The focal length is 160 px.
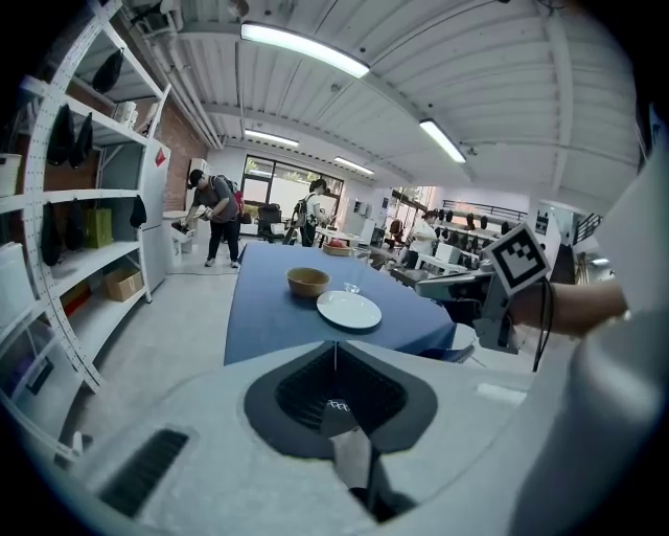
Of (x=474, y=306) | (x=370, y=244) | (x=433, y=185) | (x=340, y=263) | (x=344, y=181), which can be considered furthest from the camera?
(x=370, y=244)

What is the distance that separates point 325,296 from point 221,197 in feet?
7.48

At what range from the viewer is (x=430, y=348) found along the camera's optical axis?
13.78 inches

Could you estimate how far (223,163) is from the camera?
359.0 centimetres

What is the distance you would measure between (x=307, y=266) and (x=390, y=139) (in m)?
3.58

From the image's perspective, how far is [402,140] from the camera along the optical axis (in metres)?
2.60

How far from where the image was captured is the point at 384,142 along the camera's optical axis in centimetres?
291.0

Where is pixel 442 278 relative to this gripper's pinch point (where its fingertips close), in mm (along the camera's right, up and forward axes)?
(157, 31, 104)

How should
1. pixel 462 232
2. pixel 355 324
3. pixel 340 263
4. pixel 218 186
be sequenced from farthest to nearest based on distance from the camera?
pixel 462 232, pixel 218 186, pixel 340 263, pixel 355 324

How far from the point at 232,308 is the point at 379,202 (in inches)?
265.79

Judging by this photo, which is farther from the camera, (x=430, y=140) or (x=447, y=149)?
(x=430, y=140)

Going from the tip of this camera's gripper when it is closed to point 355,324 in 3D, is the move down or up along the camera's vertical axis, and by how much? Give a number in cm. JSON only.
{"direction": "down", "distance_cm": 6.6}

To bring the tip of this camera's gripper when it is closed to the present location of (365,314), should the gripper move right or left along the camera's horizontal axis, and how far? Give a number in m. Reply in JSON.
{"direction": "right", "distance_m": 0.061}

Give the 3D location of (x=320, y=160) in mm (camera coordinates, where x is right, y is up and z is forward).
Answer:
(-489, 3540, 4807)

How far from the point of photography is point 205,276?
5.850 ft

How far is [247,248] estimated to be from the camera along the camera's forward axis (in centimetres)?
66.6

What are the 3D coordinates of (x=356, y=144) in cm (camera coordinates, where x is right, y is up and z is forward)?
(54.5, 293.9, 332.2)

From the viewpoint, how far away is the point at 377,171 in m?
4.56

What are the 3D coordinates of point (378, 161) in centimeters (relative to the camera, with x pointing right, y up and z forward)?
(119.9, 279.6, 377.1)

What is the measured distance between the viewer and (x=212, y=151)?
10.799 ft

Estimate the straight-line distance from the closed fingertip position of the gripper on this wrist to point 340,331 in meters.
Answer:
0.19

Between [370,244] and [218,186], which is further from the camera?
[370,244]

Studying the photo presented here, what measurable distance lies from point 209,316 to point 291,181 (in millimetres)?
4952

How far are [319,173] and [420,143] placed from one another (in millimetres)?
3574

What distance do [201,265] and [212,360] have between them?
6.051 ft

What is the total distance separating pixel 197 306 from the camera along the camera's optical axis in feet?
4.10

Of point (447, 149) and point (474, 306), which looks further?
point (447, 149)
